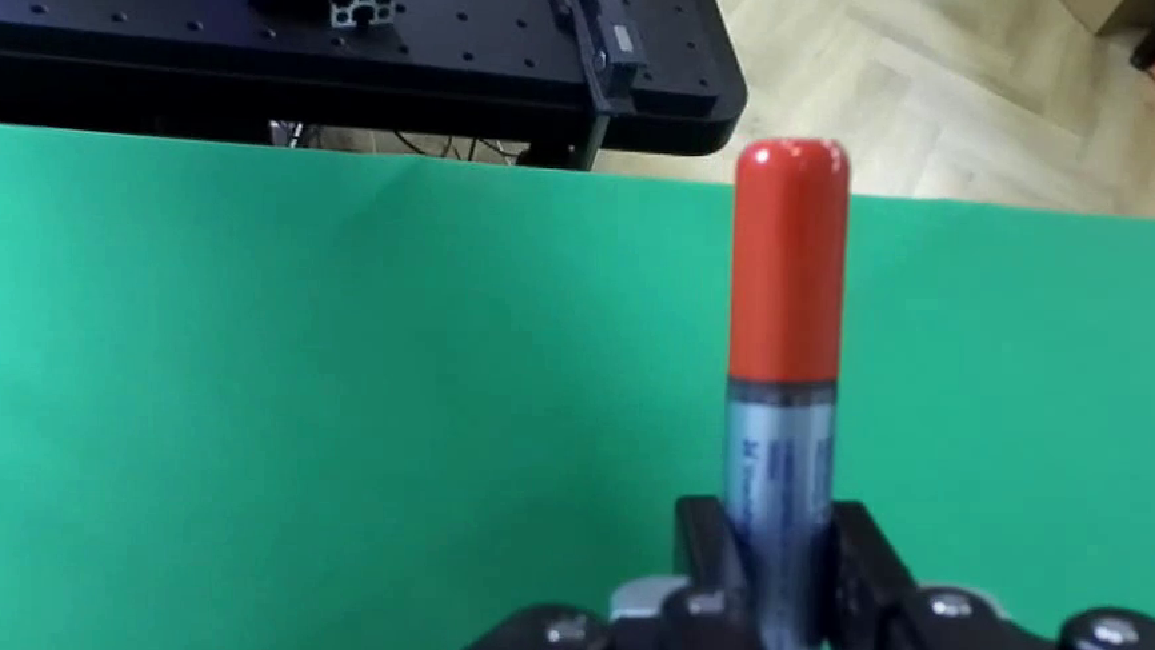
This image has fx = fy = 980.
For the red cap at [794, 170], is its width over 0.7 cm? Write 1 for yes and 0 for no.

1

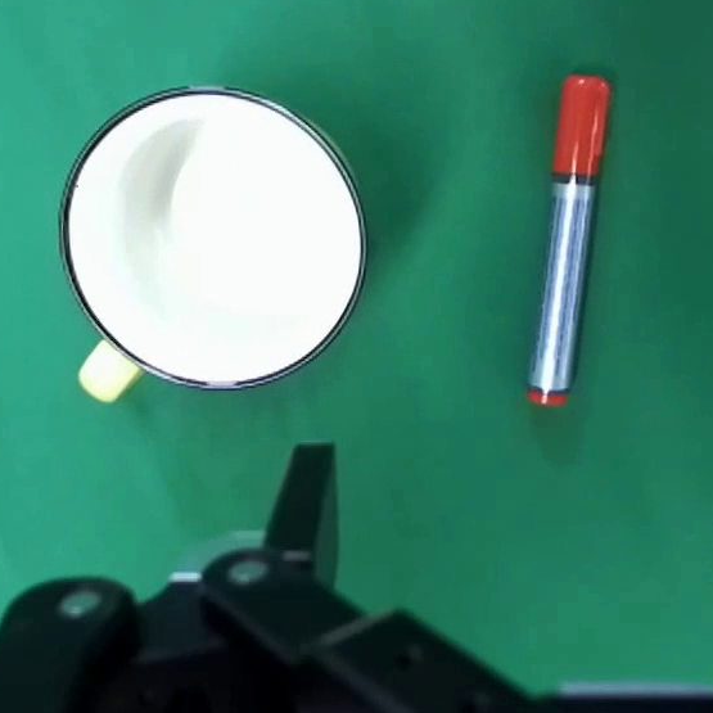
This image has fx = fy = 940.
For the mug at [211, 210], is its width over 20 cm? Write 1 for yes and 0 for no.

0

